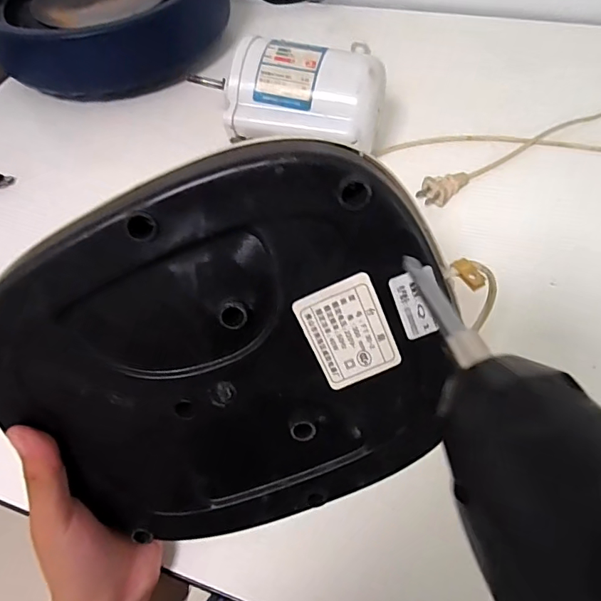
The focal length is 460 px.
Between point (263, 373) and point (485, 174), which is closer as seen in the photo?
point (263, 373)

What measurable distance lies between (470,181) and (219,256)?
333 millimetres

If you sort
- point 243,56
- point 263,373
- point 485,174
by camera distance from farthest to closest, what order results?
point 485,174 > point 243,56 > point 263,373

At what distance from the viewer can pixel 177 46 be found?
531 mm

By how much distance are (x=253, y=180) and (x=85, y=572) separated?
0.687ft

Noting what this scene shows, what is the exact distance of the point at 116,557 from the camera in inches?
9.66

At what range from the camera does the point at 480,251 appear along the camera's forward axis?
38.8 centimetres

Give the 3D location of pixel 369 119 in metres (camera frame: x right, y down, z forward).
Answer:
(0.060, -0.159, 0.396)

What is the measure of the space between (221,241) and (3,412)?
0.451 feet

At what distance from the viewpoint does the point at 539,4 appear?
22.41 inches

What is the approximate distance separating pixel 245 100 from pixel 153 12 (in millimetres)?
195

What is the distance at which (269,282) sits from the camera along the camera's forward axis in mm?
193

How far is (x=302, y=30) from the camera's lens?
2.000 feet

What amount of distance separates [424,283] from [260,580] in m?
0.238

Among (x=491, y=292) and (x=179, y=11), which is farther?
(x=179, y=11)

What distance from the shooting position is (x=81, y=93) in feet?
1.759

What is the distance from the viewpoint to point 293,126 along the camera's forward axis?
40.0 centimetres

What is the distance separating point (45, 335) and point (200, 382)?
0.071 meters

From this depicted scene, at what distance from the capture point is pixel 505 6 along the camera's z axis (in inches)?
22.76

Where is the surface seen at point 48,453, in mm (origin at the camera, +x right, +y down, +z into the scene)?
(-122, 73, 219)

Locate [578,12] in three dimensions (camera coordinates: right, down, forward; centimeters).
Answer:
(34.8, -36.2, 56.8)

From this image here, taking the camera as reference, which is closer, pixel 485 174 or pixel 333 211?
pixel 333 211

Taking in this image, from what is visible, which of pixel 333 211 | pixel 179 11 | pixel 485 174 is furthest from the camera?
pixel 179 11
